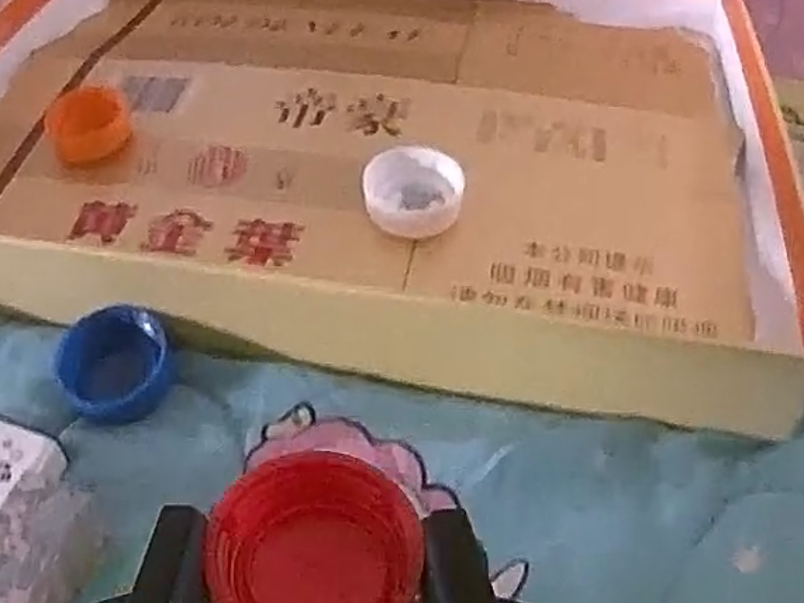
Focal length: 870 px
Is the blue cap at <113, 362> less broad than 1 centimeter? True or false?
False.
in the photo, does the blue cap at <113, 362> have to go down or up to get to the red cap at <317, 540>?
Down.
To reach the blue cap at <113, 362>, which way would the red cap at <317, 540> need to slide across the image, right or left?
Left.
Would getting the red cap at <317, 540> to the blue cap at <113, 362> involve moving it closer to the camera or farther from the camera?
Farther.
